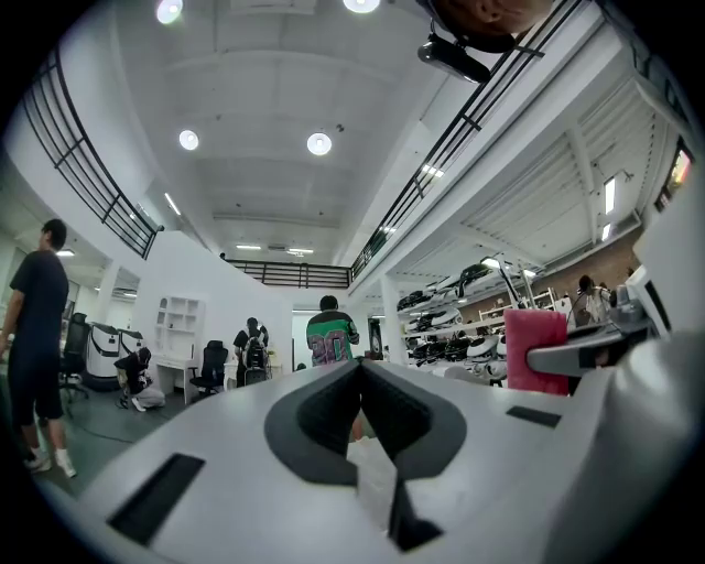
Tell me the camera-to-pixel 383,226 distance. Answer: 372 cm
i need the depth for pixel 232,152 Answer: 308 cm
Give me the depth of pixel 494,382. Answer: 110 cm
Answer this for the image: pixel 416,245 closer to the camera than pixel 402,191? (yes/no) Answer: yes
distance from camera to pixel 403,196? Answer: 296 cm
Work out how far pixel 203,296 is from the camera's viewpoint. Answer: 265 cm
